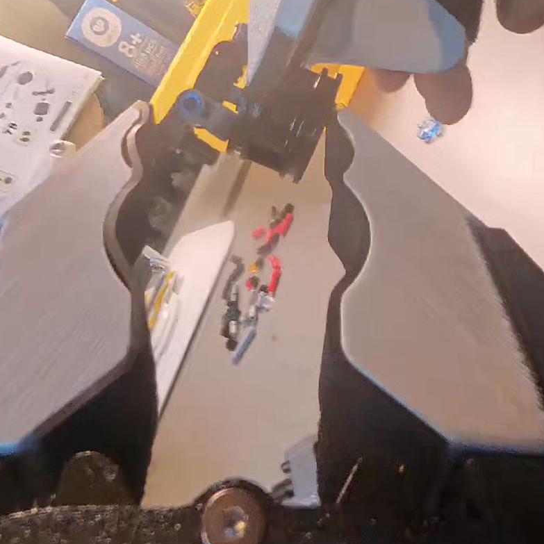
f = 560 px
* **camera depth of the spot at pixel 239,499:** 59 millimetres
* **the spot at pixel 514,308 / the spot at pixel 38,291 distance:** 69 millimetres
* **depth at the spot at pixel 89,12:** 608 millimetres
